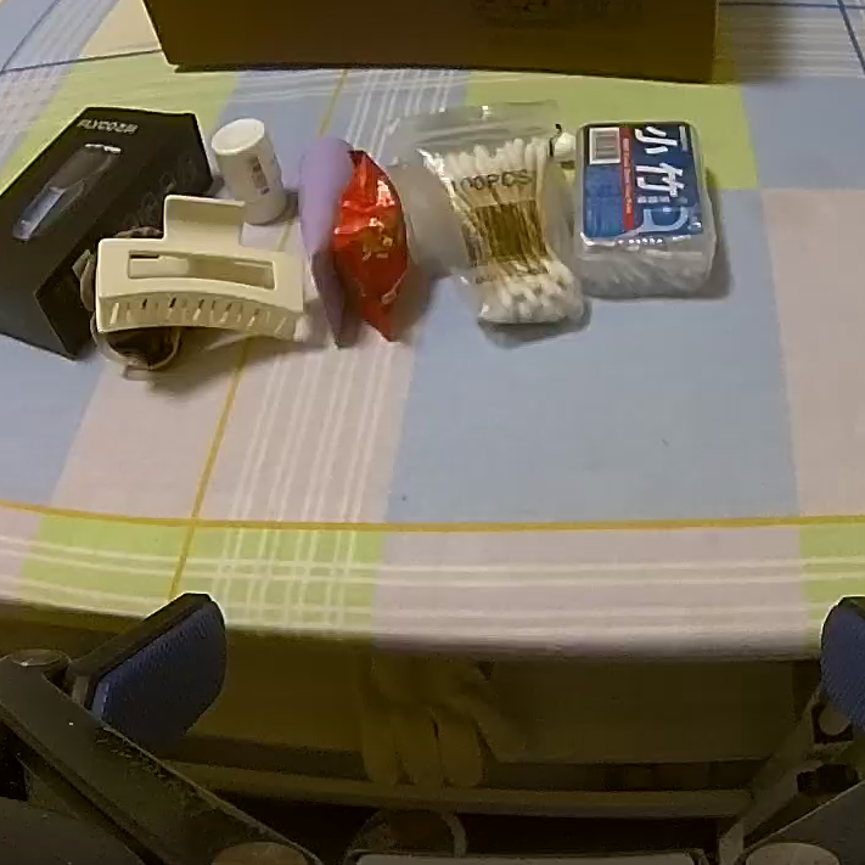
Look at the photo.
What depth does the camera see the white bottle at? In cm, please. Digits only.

40.2

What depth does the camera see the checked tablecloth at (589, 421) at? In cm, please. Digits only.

34.2

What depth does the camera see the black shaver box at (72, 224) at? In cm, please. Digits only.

37.8

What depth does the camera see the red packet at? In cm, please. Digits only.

35.1

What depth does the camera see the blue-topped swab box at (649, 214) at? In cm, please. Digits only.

36.3

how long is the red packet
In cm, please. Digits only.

6.0

